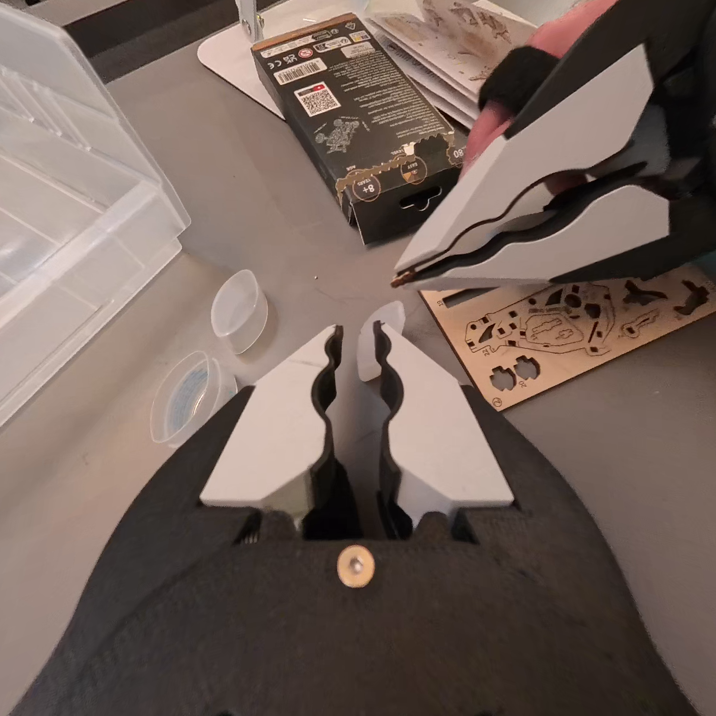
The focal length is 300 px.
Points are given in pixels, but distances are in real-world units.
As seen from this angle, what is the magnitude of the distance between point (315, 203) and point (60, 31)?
133 mm

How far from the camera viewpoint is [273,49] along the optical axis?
0.776 feet

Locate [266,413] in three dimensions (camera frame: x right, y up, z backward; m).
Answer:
(-0.026, -0.015, -0.084)

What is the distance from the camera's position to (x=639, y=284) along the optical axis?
18.5 centimetres

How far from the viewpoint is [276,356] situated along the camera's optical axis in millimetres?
174

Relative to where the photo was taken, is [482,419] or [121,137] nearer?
[482,419]

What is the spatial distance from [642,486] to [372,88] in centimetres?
29.6

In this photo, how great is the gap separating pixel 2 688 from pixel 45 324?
14.9cm

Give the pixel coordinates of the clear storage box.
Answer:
(58,194)

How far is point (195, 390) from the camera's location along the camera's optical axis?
0.160 m

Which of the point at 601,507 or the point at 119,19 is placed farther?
the point at 119,19

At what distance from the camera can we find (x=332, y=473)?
7.8 centimetres

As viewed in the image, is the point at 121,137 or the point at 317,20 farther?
the point at 317,20

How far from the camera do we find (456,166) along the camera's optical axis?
0.196 meters

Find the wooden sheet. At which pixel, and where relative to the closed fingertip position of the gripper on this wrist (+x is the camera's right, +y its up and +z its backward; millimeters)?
(581, 348), offset (126, -10, -19)

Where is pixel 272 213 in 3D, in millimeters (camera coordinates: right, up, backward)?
(-61, 103, -213)

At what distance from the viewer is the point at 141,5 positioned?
319mm

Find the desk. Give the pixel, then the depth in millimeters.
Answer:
(271, 186), 223 millimeters

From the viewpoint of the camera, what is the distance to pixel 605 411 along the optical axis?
16.1cm

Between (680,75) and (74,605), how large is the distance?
29.9 cm
